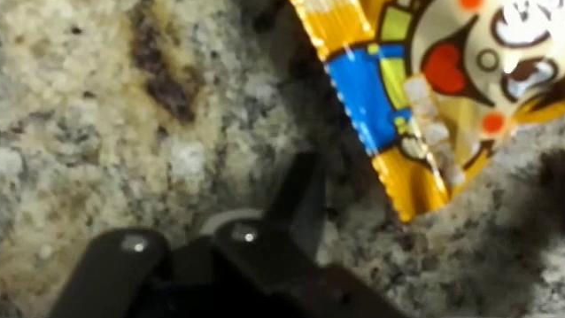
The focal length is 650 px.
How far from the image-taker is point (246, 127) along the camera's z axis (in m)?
0.160

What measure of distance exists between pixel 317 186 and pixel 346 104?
2.0 centimetres

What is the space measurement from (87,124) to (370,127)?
0.068m

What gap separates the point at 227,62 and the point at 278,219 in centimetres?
4.8

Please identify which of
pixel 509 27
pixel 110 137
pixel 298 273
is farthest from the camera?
pixel 110 137

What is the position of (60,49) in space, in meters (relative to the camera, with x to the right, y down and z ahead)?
(-0.052, -0.026, 0.156)

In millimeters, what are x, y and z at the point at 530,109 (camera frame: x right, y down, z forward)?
(55, -11, 139)

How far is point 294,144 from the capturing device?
161mm

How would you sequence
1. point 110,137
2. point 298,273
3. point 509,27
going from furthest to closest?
point 110,137 → point 509,27 → point 298,273

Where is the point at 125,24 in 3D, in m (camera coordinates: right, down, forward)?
(-0.037, -0.032, 0.155)

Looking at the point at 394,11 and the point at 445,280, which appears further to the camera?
the point at 445,280

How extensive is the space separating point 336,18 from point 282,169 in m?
0.042

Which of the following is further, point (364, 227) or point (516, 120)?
point (364, 227)

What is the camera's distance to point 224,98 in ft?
0.520

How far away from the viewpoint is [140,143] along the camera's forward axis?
16.1cm

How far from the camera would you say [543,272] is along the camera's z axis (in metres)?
0.168

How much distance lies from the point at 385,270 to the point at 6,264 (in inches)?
3.71

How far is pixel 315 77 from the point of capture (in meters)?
0.157

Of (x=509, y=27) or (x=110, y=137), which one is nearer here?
(x=509, y=27)

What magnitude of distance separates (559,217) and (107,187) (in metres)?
0.115

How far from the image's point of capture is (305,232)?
12.2cm

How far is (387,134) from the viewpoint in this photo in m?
0.144

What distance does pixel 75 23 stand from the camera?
0.155m
